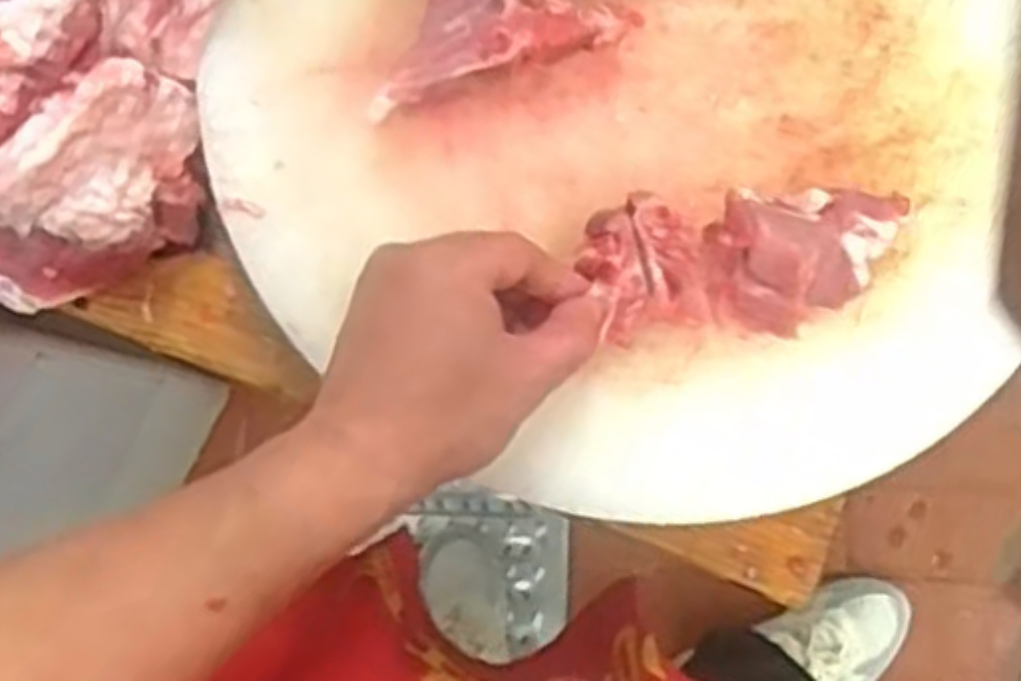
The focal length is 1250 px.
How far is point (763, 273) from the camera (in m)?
0.515
